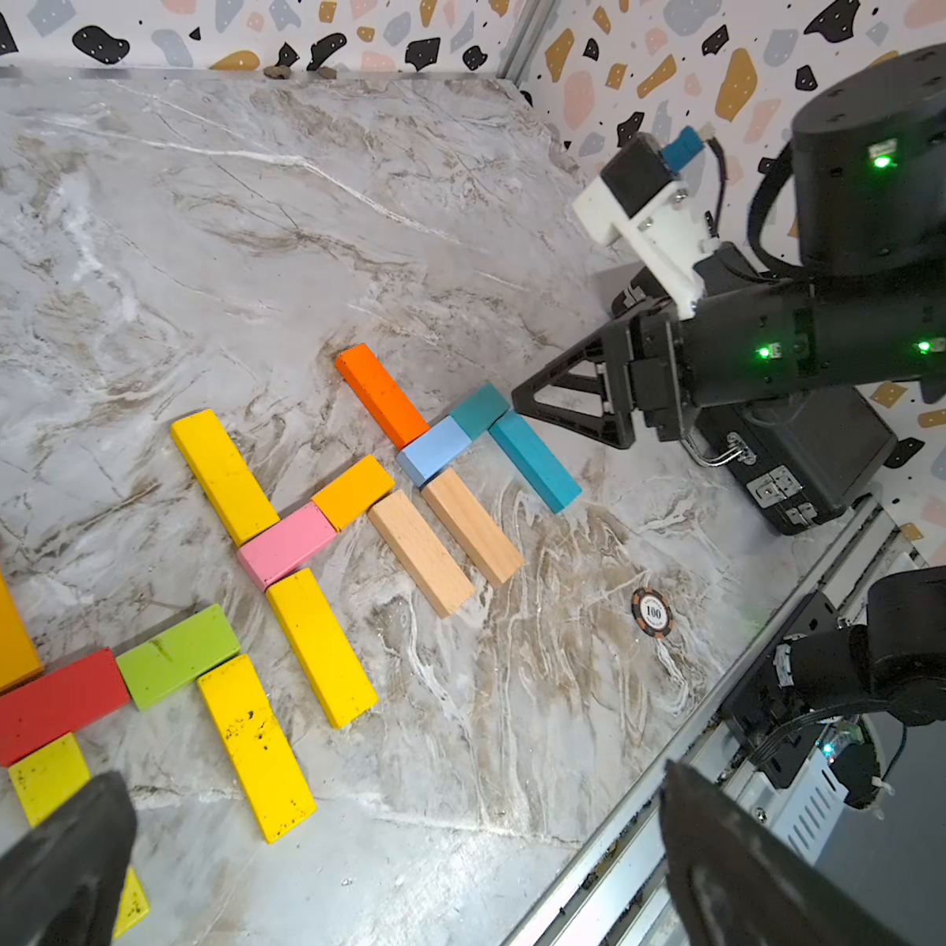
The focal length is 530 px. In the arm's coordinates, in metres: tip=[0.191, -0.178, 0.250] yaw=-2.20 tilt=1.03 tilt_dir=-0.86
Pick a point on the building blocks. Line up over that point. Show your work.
Building blocks: pixel (219, 478)
Spot straight below the gripper: (237, 809)
Offset right in the picture ≈ -0.039 m
Offset up in the picture ≈ 0.177 m
Picture right, in the arm's axes = (cos(yaw), sin(yaw)) = (cos(-2.20), sin(-2.20)) = (-0.589, -0.808)
Picture up, in the arm's axes = (-sin(yaw), cos(yaw)) = (0.808, -0.589)
Move = offset right × picture right + offset up × picture up = -0.039 × (-0.589, -0.808) + 0.177 × (0.808, -0.589) = (0.166, -0.073) m
Goal = tip + move = (0.191, -0.178) + (0.166, -0.073) = (0.357, -0.251) m
Length of the move = √(0.166² + (-0.073)²) = 0.181 m
Already lined up (within 0.02 m)? 0.181 ≥ 0.02, so no
